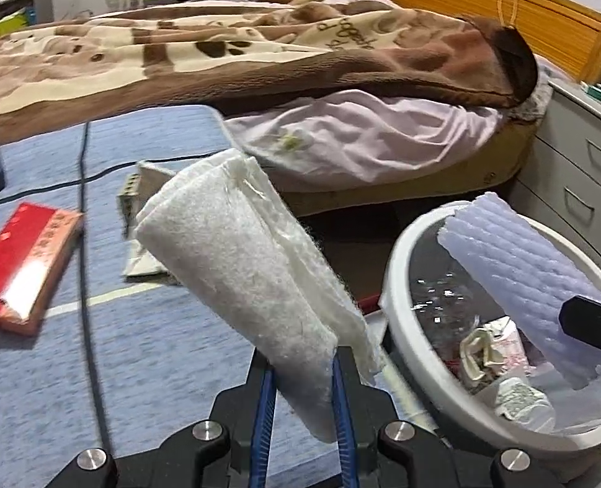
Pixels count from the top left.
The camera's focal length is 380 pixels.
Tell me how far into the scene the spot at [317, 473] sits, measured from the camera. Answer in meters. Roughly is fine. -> It's 0.16 m away.
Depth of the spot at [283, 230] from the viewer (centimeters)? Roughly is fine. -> Around 12 cm.
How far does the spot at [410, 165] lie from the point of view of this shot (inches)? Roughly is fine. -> Estimated at 26 in.
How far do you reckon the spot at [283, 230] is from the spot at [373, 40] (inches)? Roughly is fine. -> They're about 39 in apart.
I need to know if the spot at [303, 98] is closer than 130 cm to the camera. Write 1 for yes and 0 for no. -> 1
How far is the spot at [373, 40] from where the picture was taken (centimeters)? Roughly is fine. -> Maybe 93 cm.
